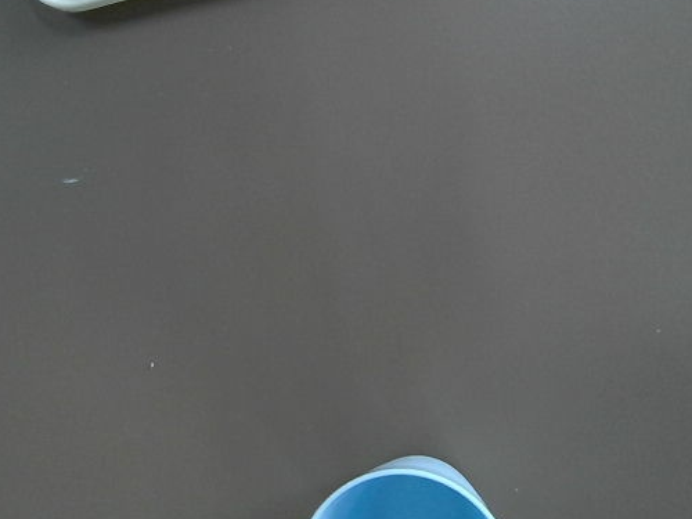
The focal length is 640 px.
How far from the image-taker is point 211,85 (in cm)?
34.9

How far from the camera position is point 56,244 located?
13.98 inches

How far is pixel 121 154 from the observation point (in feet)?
1.161

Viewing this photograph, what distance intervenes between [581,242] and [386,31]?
0.486ft

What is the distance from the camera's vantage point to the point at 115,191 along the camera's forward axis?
0.352m

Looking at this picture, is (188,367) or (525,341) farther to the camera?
(188,367)

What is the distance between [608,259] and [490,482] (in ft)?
0.389

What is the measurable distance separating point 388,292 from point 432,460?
3.21 inches

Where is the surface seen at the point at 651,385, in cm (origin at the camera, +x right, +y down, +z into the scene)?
(14.0, 5.8, 29.1)

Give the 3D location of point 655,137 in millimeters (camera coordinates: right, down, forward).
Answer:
(149, -59, 303)

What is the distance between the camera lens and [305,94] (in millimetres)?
338

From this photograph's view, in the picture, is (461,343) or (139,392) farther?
(139,392)

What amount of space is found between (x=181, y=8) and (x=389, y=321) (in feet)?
0.687

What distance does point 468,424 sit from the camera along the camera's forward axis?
305 millimetres

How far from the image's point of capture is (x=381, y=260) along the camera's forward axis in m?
0.321

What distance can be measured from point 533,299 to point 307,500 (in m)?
0.146

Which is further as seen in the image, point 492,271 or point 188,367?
point 188,367

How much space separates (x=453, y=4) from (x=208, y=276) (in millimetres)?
191

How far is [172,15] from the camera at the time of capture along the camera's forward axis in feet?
1.175

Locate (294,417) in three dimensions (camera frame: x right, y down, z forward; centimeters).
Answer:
(-2.6, 7.8, 32.1)

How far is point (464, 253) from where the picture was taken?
314 millimetres
